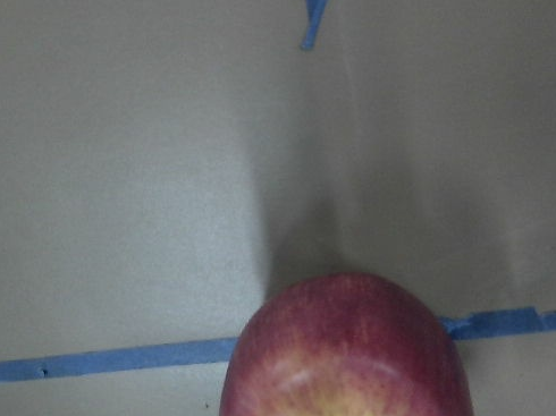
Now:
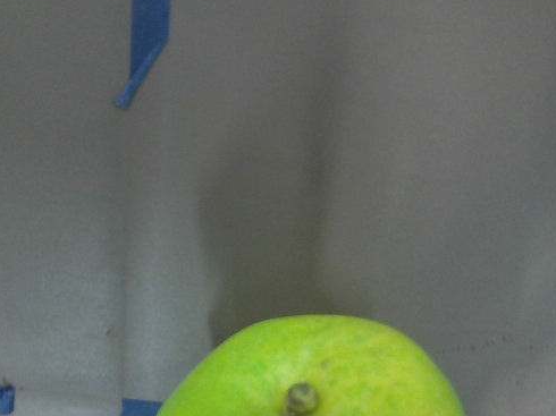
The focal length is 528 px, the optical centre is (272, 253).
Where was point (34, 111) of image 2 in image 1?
[234, 78]
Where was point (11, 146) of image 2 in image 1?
[220, 116]
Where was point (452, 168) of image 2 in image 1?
out of view
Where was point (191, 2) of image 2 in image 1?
out of view
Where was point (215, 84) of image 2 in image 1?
out of view
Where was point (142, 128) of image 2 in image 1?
[329, 63]
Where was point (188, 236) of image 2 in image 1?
[390, 151]
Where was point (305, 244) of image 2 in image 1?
[507, 126]
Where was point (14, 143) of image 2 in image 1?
[222, 112]
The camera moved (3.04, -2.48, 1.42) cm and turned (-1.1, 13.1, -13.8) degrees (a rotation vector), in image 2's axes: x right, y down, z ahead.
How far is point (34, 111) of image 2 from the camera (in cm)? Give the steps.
Same point in image 1: (234, 78)
Lens distortion: small
With the camera's turn undone = (234, 78) rotated by (1.1, -13.1, 13.8) degrees = (156, 41)
Shift in x = 156 − 34 = 122 px
Pixels from centre = 156 − 272 = -116 px
Depth = (focal length × move right − pixels from centre × move ahead) / shift = (528 × 3.04 − (-116) × 1.42) / 122 = (1605.12 − (-164.72)) / 122 = 1769.84 / 122 = 14.5 cm
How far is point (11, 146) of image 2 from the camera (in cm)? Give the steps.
Same point in image 1: (220, 116)
Lens distortion: small
With the camera's turn undone = (220, 116) rotated by (1.1, -13.1, 13.8) degrees = (132, 75)
Shift in x = 132 − 11 = 121 px
Pixels from centre = 132 − 272 = -140 px
Depth = (focal length × move right − pixels from centre × move ahead) / shift = (528 × 3.04 − (-140) × 1.42) / 121 = (1605.12 − (-198.8)) / 121 = 1803.92 / 121 = 14.9 cm
